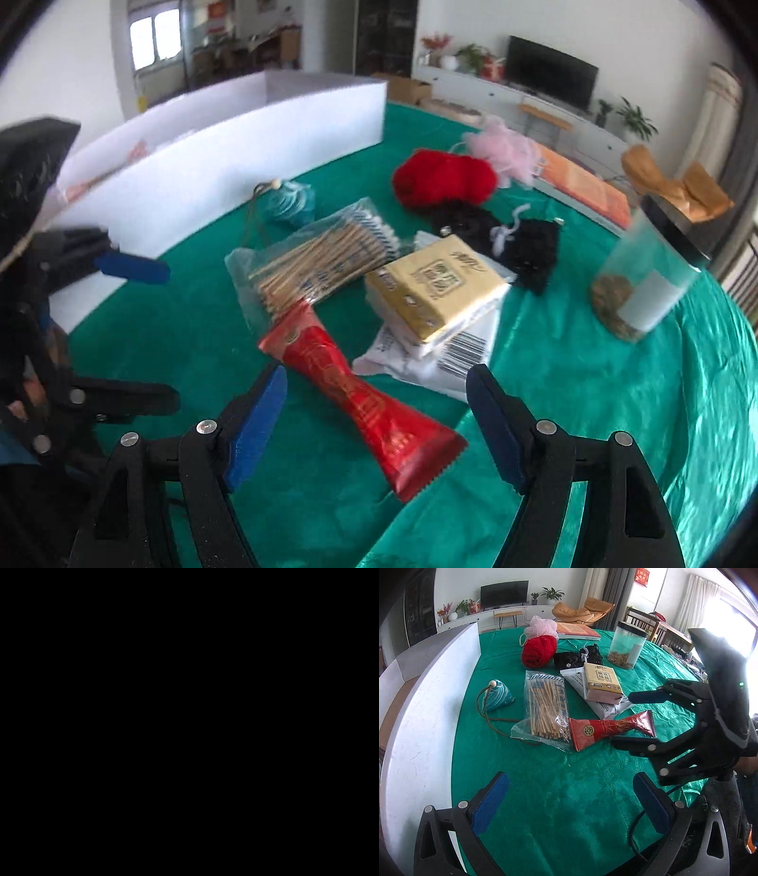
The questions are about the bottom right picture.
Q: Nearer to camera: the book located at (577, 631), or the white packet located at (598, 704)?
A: the white packet
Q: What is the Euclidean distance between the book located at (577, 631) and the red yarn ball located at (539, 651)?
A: 29.2 cm
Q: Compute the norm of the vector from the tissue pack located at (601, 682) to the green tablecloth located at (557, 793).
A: 16.0 cm
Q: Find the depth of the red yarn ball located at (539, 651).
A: 24.9 cm
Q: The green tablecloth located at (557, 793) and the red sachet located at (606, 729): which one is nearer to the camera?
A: the green tablecloth
